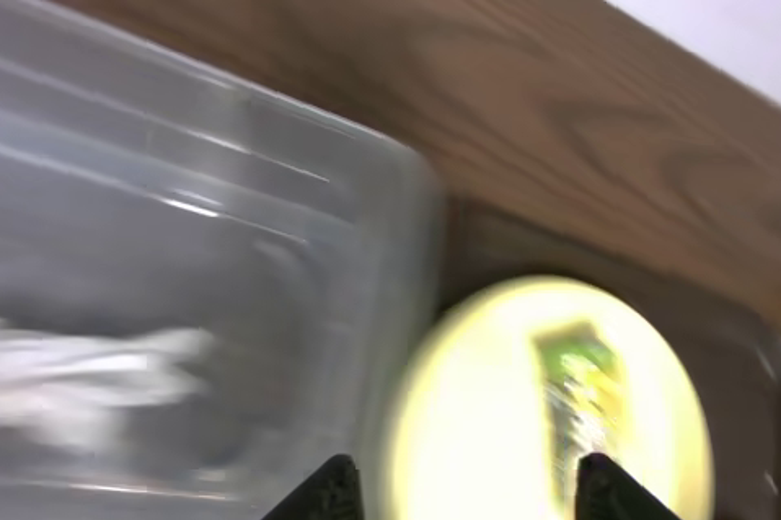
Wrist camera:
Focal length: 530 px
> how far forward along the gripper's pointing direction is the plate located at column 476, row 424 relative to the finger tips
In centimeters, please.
13.4 cm
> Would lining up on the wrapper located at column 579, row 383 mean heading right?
yes
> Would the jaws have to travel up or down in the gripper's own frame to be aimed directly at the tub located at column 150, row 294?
down
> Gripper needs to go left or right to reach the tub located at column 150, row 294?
left
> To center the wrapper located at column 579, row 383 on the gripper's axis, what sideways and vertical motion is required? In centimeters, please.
right by 6.2 cm; down by 9.6 cm
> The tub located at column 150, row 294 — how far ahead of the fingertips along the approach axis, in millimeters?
118 mm
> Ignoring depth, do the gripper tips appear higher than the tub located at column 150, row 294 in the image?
no
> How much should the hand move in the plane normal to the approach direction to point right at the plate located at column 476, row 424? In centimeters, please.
right by 0.7 cm; down by 9.9 cm
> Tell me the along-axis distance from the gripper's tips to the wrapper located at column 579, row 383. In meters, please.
0.164 m
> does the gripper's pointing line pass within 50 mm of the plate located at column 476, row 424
no
